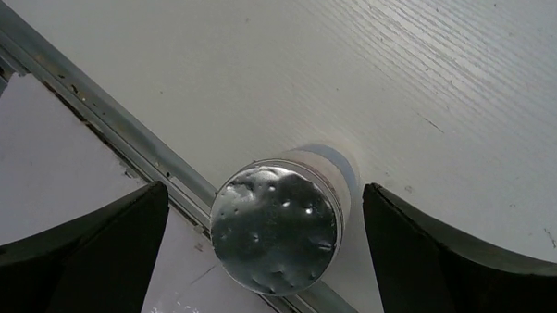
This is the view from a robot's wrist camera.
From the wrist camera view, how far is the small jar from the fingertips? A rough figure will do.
Approx. 1 centimeter.
